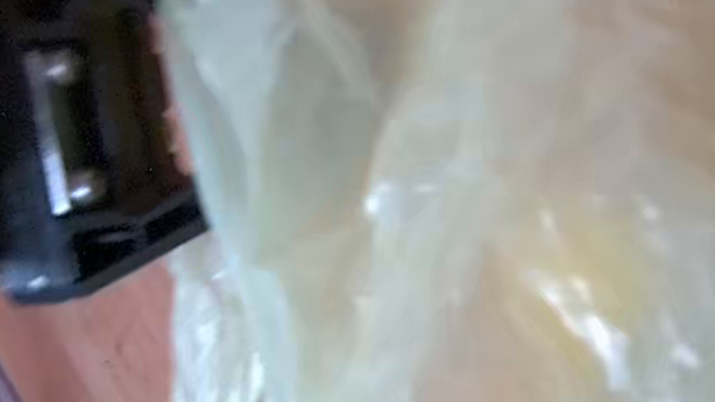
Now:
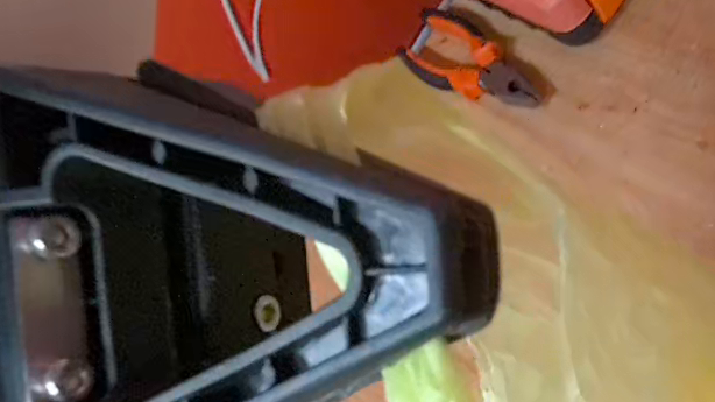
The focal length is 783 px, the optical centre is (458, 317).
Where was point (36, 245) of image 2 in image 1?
moved
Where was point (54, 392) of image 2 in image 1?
moved
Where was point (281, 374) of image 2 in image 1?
moved
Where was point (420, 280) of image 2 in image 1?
moved
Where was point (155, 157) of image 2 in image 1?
moved
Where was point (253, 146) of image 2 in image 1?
moved
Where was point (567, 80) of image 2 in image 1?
out of view
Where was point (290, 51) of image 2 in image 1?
out of view
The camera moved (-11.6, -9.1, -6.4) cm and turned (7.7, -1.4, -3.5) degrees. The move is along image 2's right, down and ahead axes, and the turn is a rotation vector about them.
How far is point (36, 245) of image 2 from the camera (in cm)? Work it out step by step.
Same point in image 1: it moved, so can't triangulate
Estimated depth ~ 12.7 cm
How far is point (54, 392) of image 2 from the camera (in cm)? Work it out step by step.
Same point in image 1: it moved, so can't triangulate
Estimated depth ~ 12.9 cm
